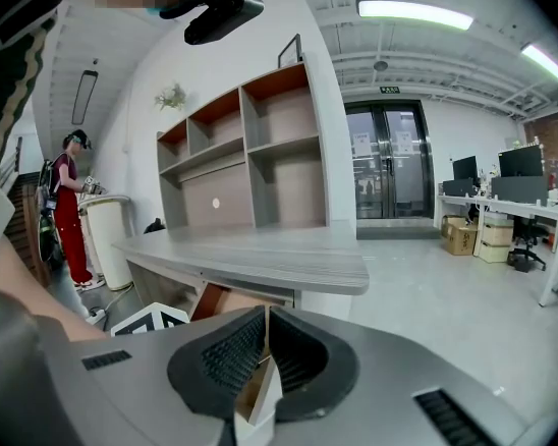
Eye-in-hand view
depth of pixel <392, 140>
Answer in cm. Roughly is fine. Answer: approximately 253 centimetres
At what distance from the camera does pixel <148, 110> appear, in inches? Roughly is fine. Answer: approximately 36 inches
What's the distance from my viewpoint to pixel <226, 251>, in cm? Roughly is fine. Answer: approximately 29 centimetres
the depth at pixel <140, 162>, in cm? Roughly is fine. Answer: approximately 105 centimetres
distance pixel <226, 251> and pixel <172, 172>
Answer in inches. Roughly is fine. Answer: approximately 31 inches
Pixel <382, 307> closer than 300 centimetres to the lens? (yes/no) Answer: yes
